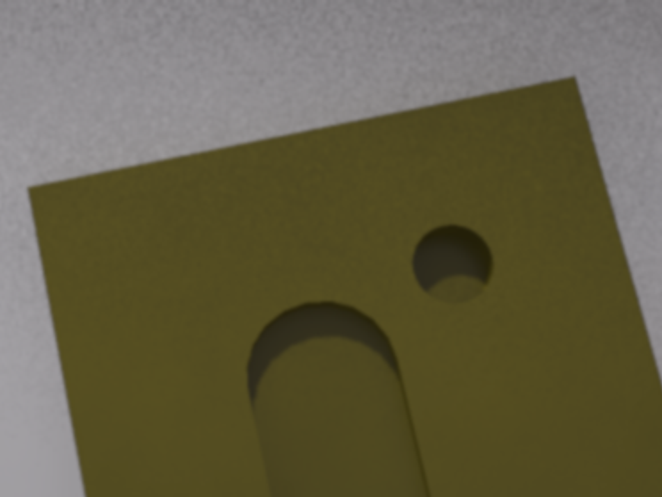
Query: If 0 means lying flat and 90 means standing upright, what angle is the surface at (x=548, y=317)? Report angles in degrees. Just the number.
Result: 0
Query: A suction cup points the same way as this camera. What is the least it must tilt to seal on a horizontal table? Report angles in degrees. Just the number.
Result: 16
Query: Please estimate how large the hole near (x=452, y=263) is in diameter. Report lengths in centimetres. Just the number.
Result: 1.9
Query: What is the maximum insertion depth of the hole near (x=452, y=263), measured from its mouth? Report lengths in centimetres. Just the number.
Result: 0.8
